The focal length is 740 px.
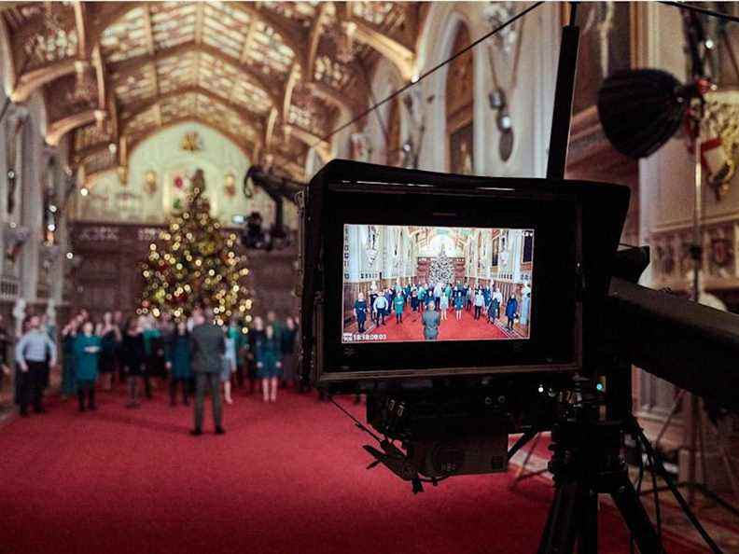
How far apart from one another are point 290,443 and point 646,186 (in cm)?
469

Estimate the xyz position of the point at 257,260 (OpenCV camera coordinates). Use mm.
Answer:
(-4012, -587, 26581)

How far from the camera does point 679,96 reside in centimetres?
528

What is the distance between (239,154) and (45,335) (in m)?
18.6

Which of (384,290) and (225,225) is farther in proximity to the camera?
(225,225)

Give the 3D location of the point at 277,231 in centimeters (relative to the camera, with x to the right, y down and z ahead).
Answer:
(-184, -90, 1476)

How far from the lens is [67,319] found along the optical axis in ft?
78.1

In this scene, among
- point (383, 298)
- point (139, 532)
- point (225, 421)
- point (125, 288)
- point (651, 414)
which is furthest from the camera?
point (125, 288)

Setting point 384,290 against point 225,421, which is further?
point 225,421

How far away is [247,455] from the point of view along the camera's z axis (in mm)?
7541

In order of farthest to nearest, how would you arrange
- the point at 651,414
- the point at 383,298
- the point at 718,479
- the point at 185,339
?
the point at 185,339 → the point at 651,414 → the point at 718,479 → the point at 383,298

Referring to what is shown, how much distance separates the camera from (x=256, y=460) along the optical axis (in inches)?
286

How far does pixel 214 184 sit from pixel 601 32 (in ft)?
71.9

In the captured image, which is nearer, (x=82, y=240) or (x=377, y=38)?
(x=377, y=38)

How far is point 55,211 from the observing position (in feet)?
67.5

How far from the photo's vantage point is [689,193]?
21.8 feet

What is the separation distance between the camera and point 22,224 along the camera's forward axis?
60.2 feet

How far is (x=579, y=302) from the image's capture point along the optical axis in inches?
92.3

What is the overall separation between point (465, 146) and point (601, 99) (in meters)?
7.09

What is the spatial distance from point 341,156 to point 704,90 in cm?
1693

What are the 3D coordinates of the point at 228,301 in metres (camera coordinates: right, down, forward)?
(-3.98, 0.70, 20.81)

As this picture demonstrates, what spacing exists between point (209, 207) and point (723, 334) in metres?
20.8

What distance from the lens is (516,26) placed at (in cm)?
1019
